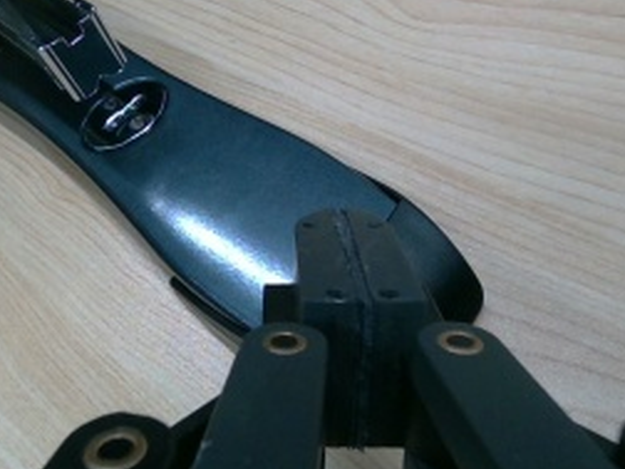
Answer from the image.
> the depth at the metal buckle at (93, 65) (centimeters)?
approx. 15.5 centimeters
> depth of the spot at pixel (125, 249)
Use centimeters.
approx. 15.0 centimeters
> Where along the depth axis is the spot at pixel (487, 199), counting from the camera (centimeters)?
approx. 13.7 centimeters
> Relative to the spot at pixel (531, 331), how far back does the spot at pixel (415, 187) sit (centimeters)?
approx. 2.4 centimeters
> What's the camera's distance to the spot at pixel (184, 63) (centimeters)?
approx. 18.7 centimeters
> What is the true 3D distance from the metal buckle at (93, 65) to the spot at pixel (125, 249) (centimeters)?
approx. 5.6 centimeters
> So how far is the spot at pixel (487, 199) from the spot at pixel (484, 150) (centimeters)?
approx. 1.6 centimeters
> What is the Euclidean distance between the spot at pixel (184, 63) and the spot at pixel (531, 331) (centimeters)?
approx. 14.1 centimeters
